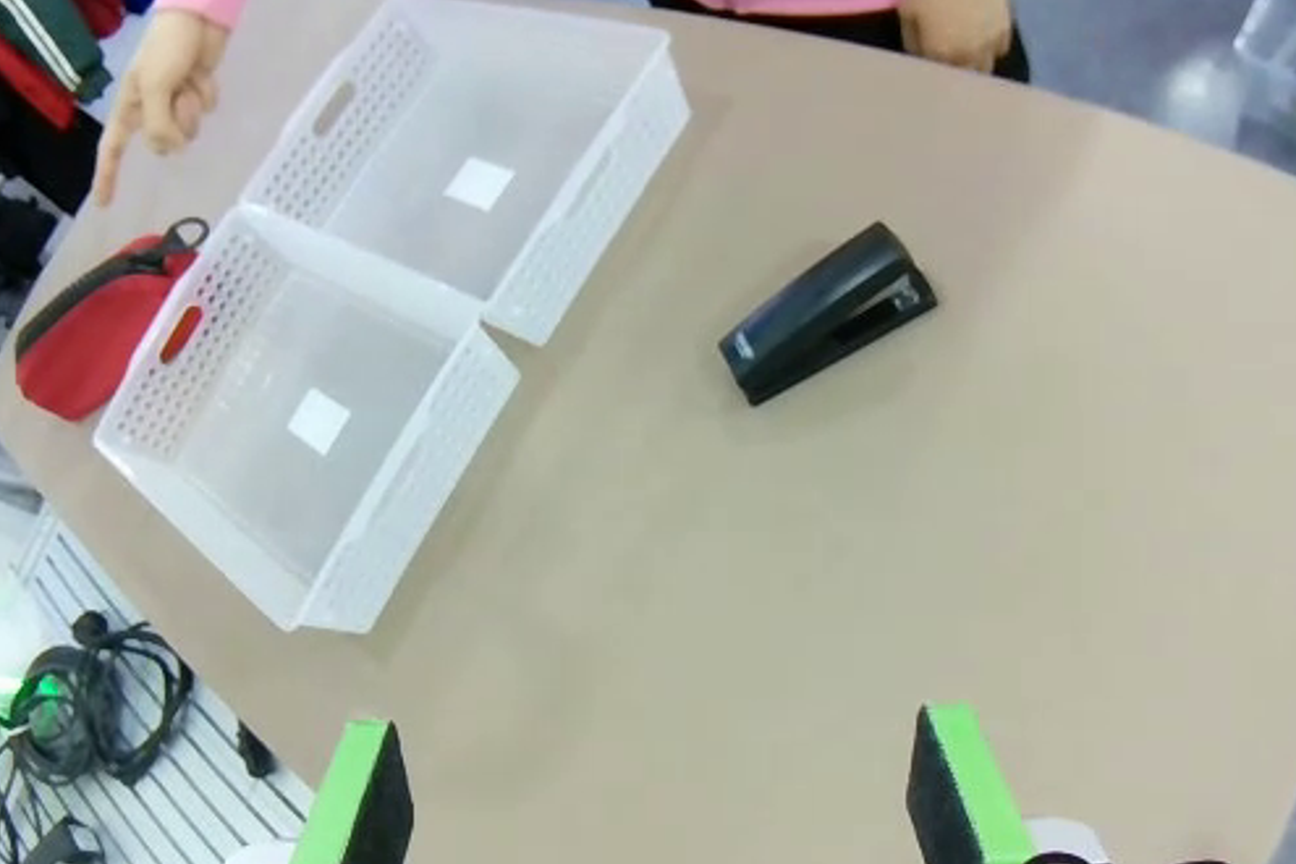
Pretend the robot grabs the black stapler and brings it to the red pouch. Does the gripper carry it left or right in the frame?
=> left
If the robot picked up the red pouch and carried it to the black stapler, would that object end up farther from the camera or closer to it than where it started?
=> closer
